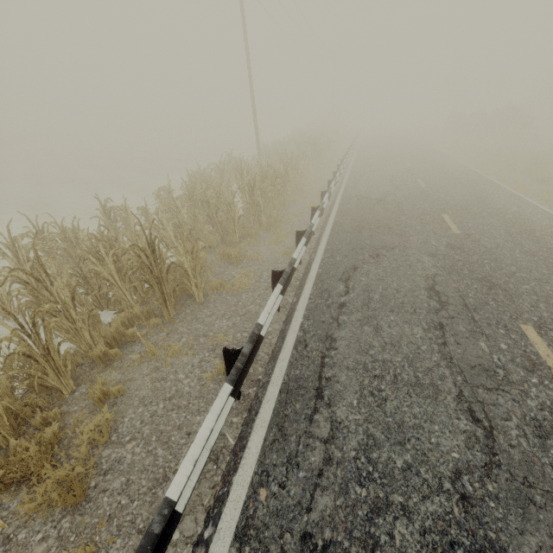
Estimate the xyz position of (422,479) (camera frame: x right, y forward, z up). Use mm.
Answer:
(1416, 2689, -1971)

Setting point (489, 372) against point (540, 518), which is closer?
point (540, 518)

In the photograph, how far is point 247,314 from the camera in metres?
5.39

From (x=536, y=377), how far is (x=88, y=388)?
19.4 ft

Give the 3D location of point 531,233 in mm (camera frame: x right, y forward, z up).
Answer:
(7160, 7754, 1199)

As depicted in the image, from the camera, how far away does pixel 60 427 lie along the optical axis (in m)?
3.53

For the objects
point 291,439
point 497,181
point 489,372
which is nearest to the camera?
point 291,439

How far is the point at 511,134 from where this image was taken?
27328 millimetres

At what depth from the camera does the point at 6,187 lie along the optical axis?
2066 centimetres

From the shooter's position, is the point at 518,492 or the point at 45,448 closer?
the point at 518,492

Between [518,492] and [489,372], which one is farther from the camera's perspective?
[489,372]

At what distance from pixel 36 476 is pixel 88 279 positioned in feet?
12.3

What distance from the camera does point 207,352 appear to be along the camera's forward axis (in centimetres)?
456

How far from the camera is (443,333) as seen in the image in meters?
4.39

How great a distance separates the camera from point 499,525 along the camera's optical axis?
236 cm

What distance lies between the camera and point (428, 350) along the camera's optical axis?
13.5 ft

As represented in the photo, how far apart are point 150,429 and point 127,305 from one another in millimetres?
2916

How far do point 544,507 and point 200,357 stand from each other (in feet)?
13.8

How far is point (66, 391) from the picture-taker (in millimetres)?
3895

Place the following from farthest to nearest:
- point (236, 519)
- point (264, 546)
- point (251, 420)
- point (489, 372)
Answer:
point (489, 372)
point (251, 420)
point (236, 519)
point (264, 546)

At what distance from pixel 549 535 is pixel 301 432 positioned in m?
2.19

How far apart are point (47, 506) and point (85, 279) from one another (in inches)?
162

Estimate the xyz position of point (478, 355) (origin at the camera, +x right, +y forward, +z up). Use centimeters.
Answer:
(290, 397, -113)
